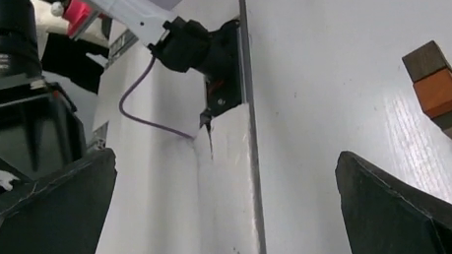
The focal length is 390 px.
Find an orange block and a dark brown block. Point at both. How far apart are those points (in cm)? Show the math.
Orange block: at (438, 92), depth ≈ 30.7 cm
Dark brown block: at (424, 60), depth ≈ 32.4 cm
Gap across the image ≈ 2.7 cm
Depth gap = 32.4 − 30.7 = 1.7 cm
Straight-line distance = √(gap across the image² + depth gap²) = √(2.7² + 1.7²) = 3.2 cm
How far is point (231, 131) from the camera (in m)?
0.66
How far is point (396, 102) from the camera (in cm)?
46.2
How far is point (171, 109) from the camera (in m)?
0.85
